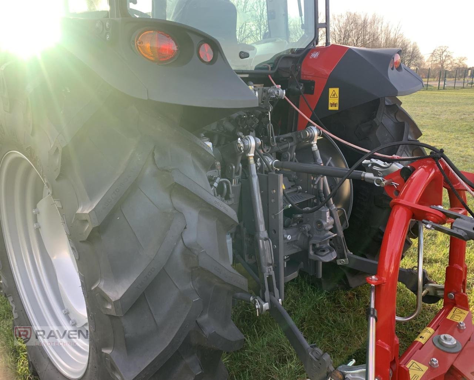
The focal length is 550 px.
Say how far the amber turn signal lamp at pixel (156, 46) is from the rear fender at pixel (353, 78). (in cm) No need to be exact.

I'd say 112 cm.

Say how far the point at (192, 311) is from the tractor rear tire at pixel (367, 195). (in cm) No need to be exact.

I'd say 135 cm.

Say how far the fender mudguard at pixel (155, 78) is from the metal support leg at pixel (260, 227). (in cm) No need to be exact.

I'd say 81 cm.

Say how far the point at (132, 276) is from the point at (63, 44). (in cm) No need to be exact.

I'd say 80 cm.

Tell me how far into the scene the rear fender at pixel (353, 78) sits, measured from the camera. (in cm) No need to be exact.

Maybe 260 cm.

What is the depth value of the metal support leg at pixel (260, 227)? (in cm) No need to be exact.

Depth: 231 cm.

